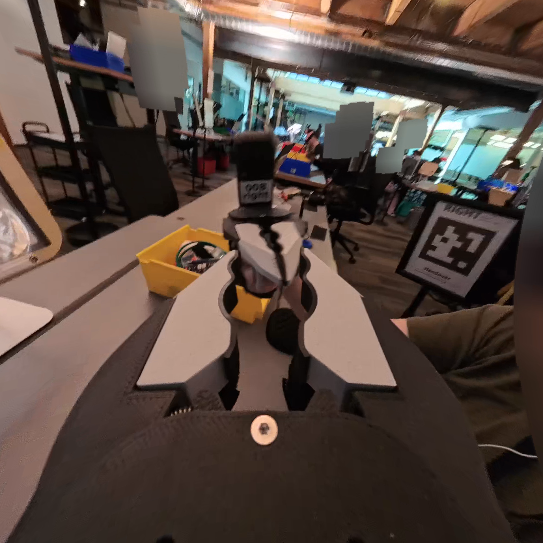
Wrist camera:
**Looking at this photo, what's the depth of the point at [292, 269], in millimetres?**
178

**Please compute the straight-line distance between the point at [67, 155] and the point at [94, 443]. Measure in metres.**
5.224

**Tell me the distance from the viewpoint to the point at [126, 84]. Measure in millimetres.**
1950

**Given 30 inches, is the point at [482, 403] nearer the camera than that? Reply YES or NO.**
YES

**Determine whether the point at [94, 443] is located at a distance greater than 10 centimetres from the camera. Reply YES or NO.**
NO

